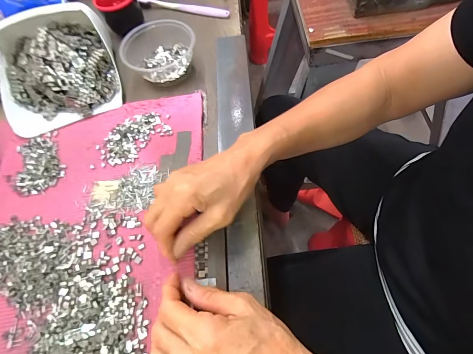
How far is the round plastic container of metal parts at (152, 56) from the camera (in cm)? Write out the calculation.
Edges: (118, 52), (193, 52)
True size ~ 11.4 cm
Size in the image = 193 - 118 = 75 px
Focal length ~ 300 px
Depth = focal length * true size / size in the image = 300 * 11.4 / 75 = 45.6 cm
